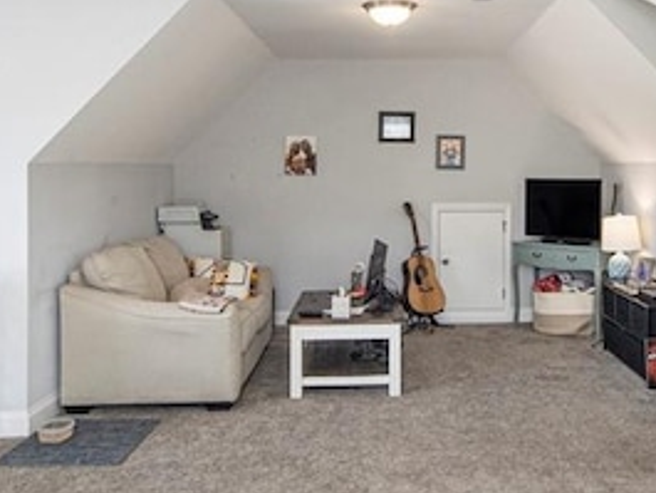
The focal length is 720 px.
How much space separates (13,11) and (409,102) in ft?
11.3

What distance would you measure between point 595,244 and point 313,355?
2538mm

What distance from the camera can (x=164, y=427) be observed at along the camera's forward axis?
13.8ft

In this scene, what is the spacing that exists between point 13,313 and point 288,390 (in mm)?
1660

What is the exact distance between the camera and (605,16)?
12.1 ft

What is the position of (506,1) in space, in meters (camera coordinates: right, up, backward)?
(1.05, 1.44, -4.04)

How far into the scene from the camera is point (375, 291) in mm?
5281

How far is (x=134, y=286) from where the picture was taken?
4746mm

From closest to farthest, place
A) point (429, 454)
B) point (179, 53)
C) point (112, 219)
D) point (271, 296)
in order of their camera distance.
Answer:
point (429, 454)
point (179, 53)
point (112, 219)
point (271, 296)

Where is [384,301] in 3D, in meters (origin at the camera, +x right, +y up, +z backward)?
(0.43, -0.38, -5.29)

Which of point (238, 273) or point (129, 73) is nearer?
point (129, 73)

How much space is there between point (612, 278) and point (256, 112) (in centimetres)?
334

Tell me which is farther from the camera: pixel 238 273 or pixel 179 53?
pixel 238 273

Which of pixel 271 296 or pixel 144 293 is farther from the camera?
pixel 271 296

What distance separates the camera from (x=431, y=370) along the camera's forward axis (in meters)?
5.13

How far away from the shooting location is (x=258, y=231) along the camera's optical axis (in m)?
6.61

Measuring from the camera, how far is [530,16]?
4387mm

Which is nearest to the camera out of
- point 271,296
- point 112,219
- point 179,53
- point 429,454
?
point 429,454

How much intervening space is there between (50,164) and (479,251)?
3692 millimetres

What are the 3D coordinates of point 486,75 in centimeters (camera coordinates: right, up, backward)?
(144, 155, -631)

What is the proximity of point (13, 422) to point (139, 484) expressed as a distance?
1.08 m

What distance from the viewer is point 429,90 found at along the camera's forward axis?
20.9 ft

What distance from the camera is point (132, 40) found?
386 centimetres
